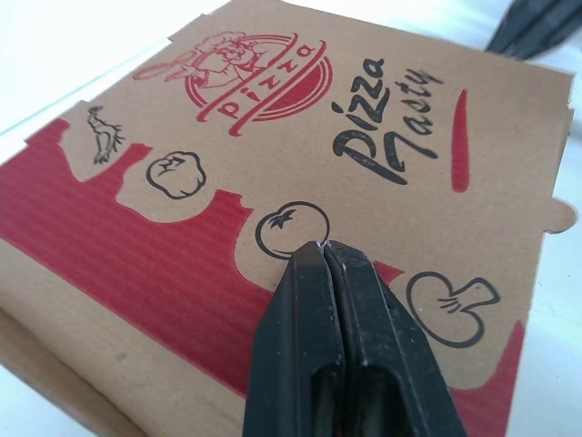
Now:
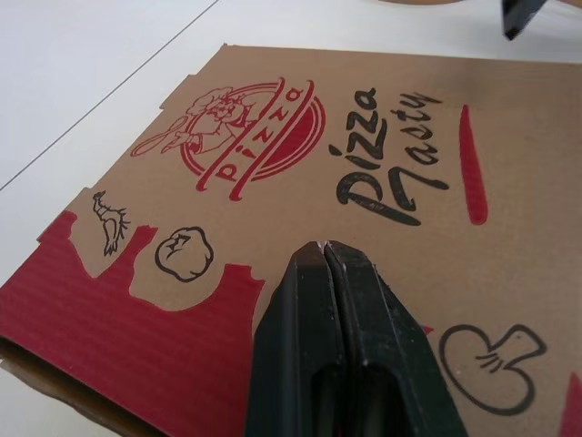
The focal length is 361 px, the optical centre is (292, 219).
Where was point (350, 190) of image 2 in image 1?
[346, 145]
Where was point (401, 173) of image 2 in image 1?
[396, 138]
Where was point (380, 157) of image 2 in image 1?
[379, 120]
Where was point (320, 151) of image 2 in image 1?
[323, 106]
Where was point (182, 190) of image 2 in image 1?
[182, 118]
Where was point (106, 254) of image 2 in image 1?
[96, 163]
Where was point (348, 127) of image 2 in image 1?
[353, 90]
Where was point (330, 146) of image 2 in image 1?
[333, 103]
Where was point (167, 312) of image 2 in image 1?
[152, 222]
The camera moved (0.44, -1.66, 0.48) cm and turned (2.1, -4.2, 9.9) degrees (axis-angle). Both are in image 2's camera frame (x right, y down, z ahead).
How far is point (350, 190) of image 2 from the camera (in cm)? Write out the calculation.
In image 1: (346, 145)
Lens distortion: small
With the camera's turn undone = (346, 145) rotated by (-2.1, 4.2, -9.9) degrees = (360, 147)
Parallax in y = 147 - 190 = -43 px
Pixels from centre = 147 - 219 = -72 px
Depth = (focal length * move down - pixels from centre * move ahead) / parallax = (361 * (-1.66) - (-72) * 0.48) / (-43) = (-599.26 - (-34.56)) / (-43) = -564.7 / (-43) = 13.1 cm
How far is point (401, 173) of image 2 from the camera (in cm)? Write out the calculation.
In image 1: (396, 138)
Lens distortion: small
With the camera's turn undone = (396, 138) rotated by (-2.1, 4.2, -9.9) degrees = (409, 131)
Parallax in y = 131 - 173 = -42 px
Pixels from centre = 131 - 219 = -88 px
Depth = (focal length * move down - pixels from centre * move ahead) / parallax = (361 * (-1.66) - (-88) * 0.48) / (-42) = (-599.26 - (-42.24)) / (-42) = -557.02 / (-42) = 13.3 cm
